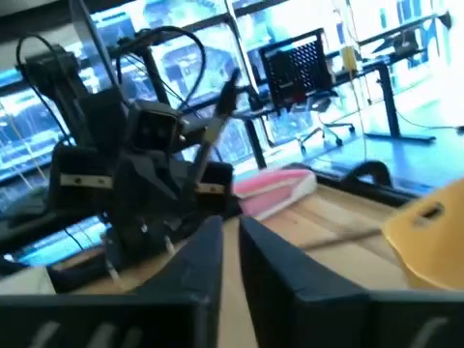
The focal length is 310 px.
Estimate the vertical offset, in the gripper's frame, from the end-effector axis to the yellow bin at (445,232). In inches, please. A rough figure will do. Just the number. Count up as positive.
Answer:
-4
How far forward until the jaws are level with the yellow bin in inches? A rough figure will do. Just the number.
Answer:
7
hmm, the yellow bin... left of my hand or right?
Answer:
right
